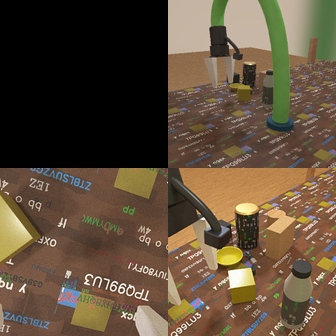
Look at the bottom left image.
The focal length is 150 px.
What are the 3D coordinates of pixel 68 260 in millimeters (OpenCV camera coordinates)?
(-18, 10, 180)

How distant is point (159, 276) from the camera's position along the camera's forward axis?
0.20 m

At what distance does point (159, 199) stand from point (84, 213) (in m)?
0.09

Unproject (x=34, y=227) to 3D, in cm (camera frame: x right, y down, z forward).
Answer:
(-5.6, -2.8, 17.0)

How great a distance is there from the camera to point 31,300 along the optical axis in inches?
7.06

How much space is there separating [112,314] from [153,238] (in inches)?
4.19

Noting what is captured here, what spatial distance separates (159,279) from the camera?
7.88 inches

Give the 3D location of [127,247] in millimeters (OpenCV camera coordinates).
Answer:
(52, -6, 189)

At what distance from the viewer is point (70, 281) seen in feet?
0.60

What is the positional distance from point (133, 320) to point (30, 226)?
6.62 inches

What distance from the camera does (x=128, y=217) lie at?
185 mm

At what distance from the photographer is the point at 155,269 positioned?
0.649 ft

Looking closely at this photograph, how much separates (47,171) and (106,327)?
7.73 inches

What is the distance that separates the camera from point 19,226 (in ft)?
0.39

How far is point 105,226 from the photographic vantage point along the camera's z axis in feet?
0.60

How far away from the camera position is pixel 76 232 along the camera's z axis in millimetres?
178
